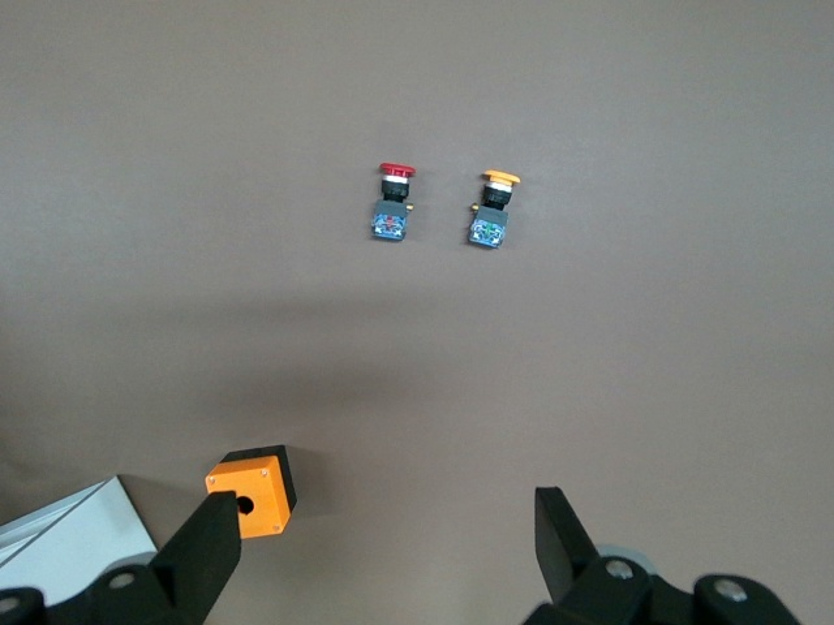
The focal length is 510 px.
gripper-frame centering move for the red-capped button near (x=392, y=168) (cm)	1.4 left, then 16.8 up
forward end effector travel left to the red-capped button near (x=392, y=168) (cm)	37.7
